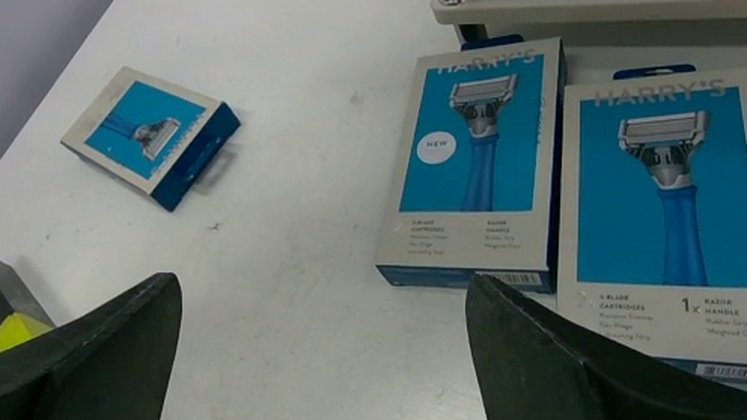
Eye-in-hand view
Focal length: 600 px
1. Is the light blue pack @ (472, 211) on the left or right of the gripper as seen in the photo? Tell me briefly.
Aligning the TCP with the light blue pack @ (472, 211) requires a shift to the right.
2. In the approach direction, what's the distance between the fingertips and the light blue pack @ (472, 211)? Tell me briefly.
The gripper's remaining advance to be level with the light blue pack @ (472, 211) is 165 mm.
